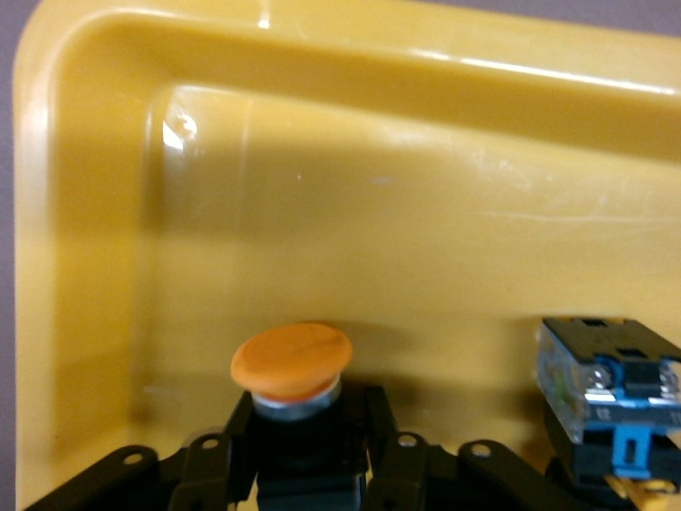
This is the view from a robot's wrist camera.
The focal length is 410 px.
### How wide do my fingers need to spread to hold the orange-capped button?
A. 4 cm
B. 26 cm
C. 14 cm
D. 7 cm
A

